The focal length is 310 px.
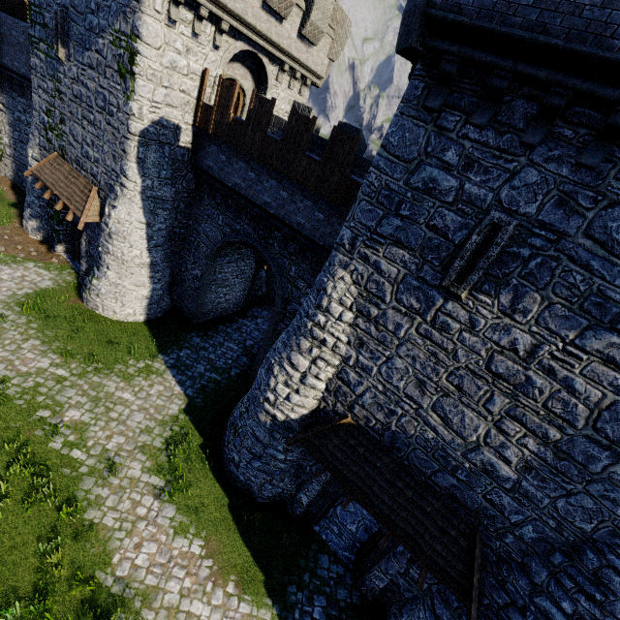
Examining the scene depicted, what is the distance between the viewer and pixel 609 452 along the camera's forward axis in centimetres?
614

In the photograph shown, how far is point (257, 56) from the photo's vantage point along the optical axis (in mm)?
14633

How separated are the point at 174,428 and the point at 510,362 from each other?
1181 centimetres

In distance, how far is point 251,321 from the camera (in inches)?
823

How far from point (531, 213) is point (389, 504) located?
25.9 feet

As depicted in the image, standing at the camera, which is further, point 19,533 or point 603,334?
point 19,533

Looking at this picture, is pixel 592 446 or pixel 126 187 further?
pixel 126 187

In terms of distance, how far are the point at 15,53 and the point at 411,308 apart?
26.9 meters

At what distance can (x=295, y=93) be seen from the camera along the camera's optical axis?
1736 cm

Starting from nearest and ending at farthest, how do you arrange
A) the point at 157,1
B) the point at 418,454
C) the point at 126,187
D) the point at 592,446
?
the point at 592,446
the point at 418,454
the point at 157,1
the point at 126,187

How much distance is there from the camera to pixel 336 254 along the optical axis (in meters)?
8.55

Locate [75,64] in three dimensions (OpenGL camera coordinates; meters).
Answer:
(-10.27, 10.73, -13.55)

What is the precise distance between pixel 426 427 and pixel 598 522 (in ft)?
12.0

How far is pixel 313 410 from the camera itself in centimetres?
1020

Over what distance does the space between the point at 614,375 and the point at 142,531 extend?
12793mm

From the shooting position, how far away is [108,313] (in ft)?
52.8

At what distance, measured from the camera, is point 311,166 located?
36.6 feet

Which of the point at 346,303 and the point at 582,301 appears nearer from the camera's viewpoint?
the point at 582,301

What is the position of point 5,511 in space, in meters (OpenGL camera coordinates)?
(-8.59, -5.70, -8.74)

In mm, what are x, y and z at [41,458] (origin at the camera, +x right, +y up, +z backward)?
(-8740, -4834, -10078)

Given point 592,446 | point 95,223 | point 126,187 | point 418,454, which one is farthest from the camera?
point 95,223

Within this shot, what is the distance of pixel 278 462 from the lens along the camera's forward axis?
1102 centimetres

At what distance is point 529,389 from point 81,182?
1953cm
